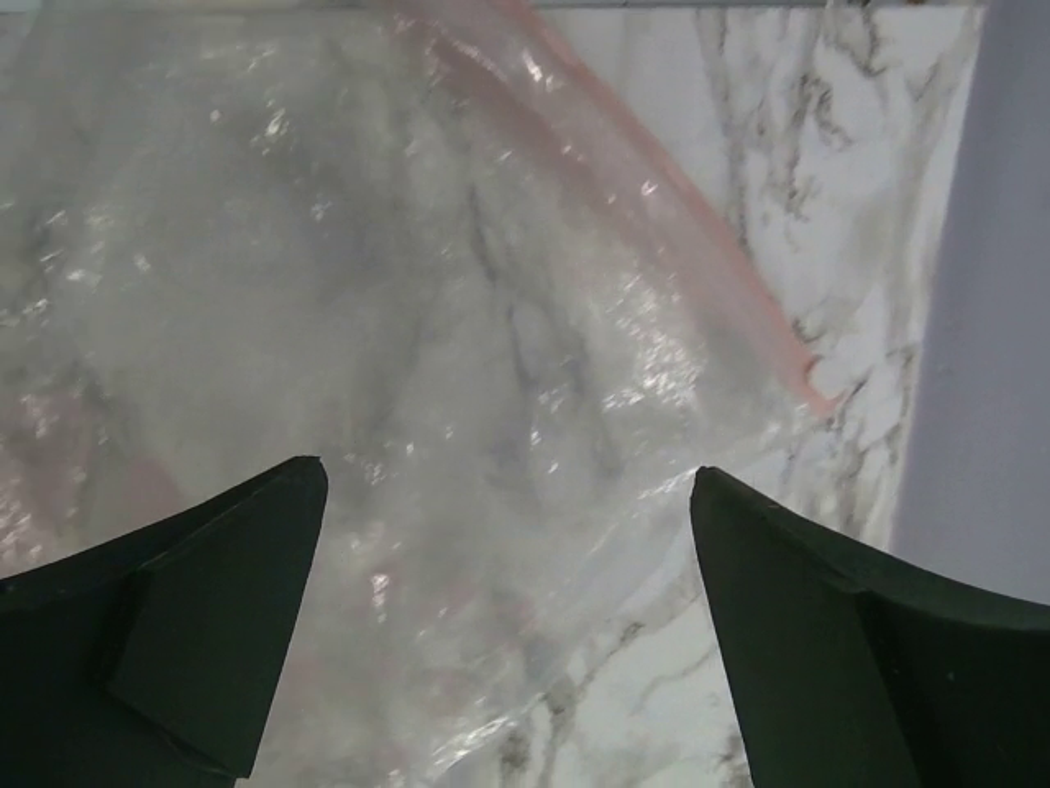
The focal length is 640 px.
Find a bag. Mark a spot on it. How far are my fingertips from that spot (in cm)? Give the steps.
Where the fingertips would meet: at (501, 483), depth ≈ 14.9 cm
Bag: at (381, 242), depth ≈ 19.0 cm
Ahead = object depth − fingertip depth = 19.0 − 14.9 = 4.1 cm
Right of the fingertips ≈ -3.8 cm
Down from the fingertips ≈ -6.6 cm
Straight-line distance = √(ahead² + right² + down²) = √(4.1² + (-3.8)² + (-6.6)²) = 8.6 cm
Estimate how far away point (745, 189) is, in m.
0.232
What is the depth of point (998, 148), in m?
0.261
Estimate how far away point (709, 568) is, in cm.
13.4
